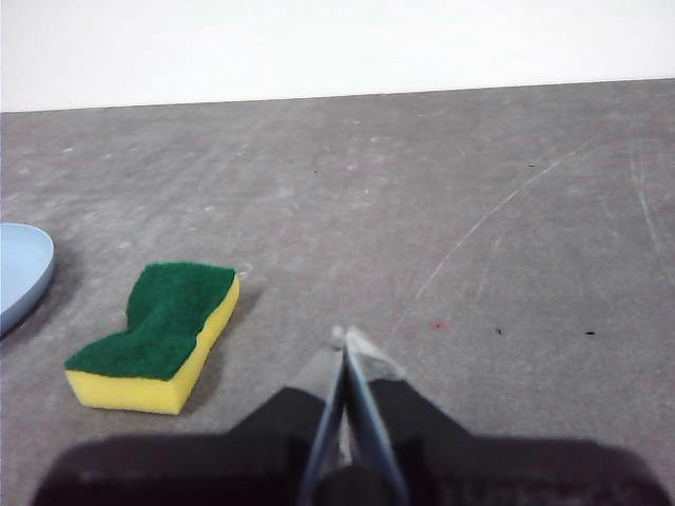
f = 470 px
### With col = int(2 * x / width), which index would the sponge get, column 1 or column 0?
column 0

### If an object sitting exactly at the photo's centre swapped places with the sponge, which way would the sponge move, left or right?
right

